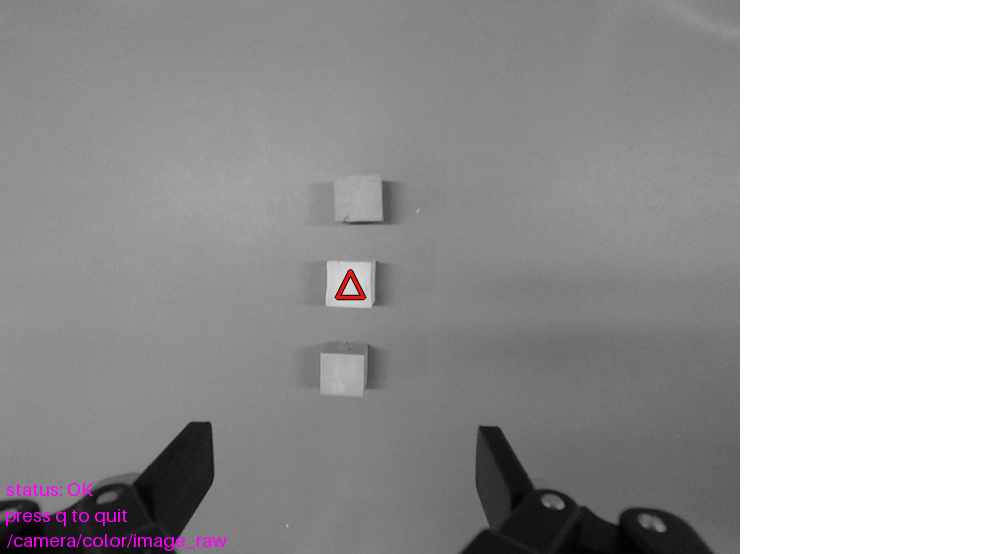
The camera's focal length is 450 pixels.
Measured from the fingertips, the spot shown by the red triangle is 17.3 in away.
